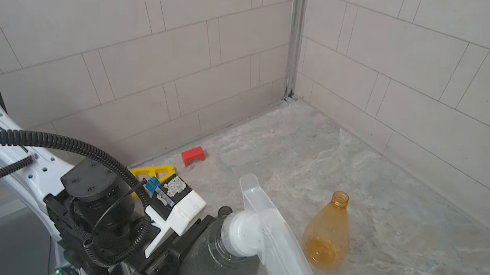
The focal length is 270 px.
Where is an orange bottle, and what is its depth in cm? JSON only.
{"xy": [326, 236], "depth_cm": 52.6}
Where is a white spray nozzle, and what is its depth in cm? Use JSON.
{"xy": [276, 257], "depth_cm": 18.0}
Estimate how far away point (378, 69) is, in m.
0.732
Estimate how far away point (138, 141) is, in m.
0.843
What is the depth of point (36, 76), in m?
0.615
